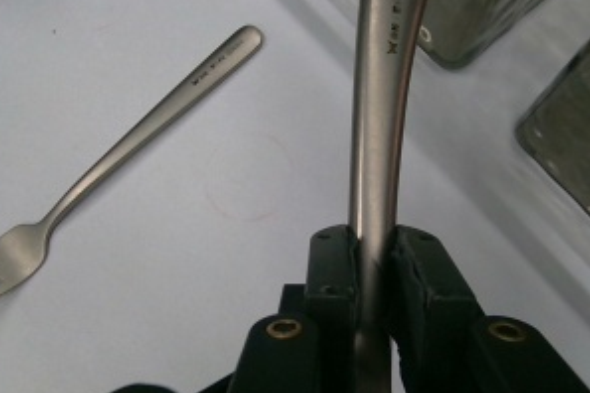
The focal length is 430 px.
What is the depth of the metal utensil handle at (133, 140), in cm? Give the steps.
True size ~ 12.9 cm
Edge pixels: (42, 222), (258, 30)
Size in the image = sqrt((258 - 42)**2 + (222 - 30)**2) = 289 px
Distance = focal length * true size / size in the image = 430 * 12.9 / 289 = 19.2 cm
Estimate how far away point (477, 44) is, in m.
0.172
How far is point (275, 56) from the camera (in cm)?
19.2
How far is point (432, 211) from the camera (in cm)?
17.6
